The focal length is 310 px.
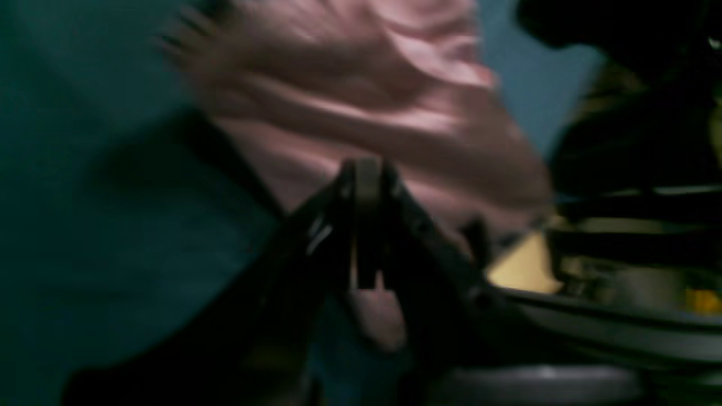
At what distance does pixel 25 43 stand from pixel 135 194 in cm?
8.1

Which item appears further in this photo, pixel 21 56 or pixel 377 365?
pixel 377 365

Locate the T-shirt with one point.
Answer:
[361,96]

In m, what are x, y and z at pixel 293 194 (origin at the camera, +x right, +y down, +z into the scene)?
(-0.044, -0.007, 0.182)

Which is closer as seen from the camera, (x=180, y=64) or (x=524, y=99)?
(x=180, y=64)

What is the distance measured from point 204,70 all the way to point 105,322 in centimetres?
12.9

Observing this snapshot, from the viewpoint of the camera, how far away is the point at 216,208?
17.2cm

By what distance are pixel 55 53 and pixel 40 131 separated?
38 millimetres

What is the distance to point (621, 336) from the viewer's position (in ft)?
0.800

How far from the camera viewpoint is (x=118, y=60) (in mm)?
152

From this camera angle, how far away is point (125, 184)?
0.151 m

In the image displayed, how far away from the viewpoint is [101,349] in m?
0.142

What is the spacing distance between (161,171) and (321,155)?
0.275 feet

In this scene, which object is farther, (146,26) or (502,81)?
(502,81)

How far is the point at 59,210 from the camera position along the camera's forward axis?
138 millimetres

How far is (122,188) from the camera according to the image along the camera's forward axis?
151 mm

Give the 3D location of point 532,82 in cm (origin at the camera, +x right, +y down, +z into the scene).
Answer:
(17.7, -13.3, 32.7)

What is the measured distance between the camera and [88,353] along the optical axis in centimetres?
13.9
